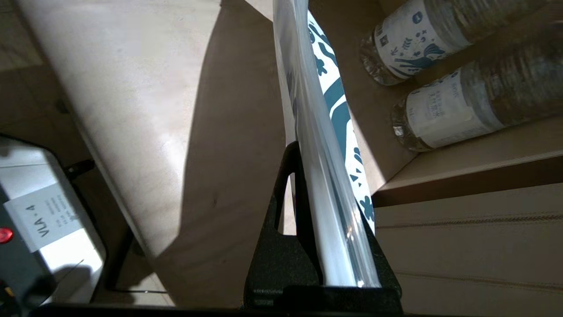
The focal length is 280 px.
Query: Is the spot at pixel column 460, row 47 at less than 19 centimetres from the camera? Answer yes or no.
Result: No
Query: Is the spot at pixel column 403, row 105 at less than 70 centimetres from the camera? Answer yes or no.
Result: Yes
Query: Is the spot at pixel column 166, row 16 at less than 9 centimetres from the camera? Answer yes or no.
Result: No
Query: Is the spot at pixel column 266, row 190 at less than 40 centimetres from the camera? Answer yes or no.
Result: Yes
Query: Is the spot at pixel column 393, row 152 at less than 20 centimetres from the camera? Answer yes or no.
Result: No
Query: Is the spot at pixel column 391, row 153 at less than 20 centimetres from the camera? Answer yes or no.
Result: No
